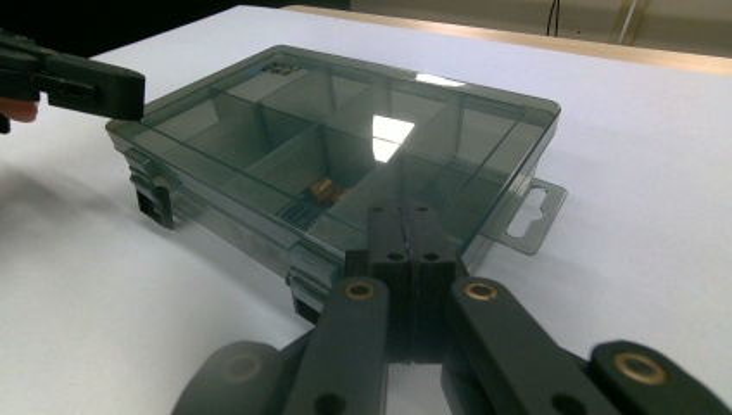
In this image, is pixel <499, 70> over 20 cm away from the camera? Yes
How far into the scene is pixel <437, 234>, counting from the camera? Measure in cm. Approximately 8.6 cm
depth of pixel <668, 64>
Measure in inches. Approximately 13.9 in
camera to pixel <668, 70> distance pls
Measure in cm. Approximately 29.6 cm
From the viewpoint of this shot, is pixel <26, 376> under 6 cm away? No
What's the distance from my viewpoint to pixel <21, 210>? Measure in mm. Approximately 226 mm
